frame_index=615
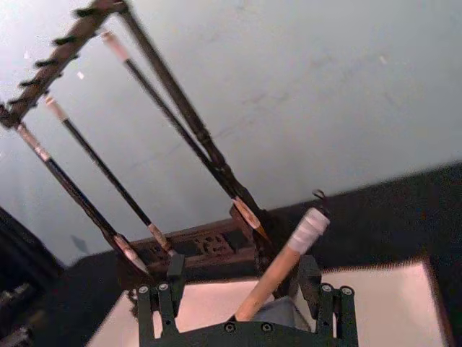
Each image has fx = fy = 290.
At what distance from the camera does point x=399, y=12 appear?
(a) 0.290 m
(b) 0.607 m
a

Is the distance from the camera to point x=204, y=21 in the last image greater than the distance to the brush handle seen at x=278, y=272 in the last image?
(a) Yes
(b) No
a

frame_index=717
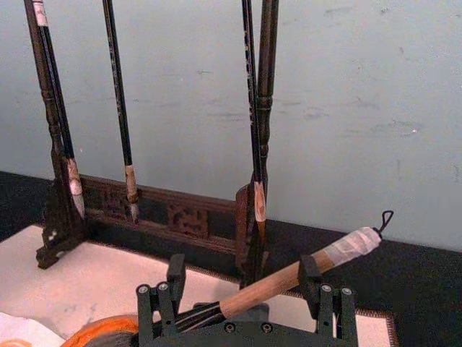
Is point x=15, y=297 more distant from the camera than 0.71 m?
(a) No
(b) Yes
a

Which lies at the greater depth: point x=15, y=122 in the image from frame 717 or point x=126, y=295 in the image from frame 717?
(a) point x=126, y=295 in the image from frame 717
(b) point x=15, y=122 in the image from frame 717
b

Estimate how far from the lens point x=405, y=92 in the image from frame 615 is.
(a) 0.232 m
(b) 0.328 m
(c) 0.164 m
b

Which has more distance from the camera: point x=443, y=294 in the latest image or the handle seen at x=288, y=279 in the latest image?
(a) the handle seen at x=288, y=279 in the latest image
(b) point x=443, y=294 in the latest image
b

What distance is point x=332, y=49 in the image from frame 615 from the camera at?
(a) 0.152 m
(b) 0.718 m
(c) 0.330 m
c

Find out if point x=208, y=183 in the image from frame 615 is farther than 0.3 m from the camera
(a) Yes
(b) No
a

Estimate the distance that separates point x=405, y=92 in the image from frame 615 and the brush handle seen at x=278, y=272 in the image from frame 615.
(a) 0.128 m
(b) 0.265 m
b

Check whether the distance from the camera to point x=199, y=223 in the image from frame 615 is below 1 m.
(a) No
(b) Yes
b

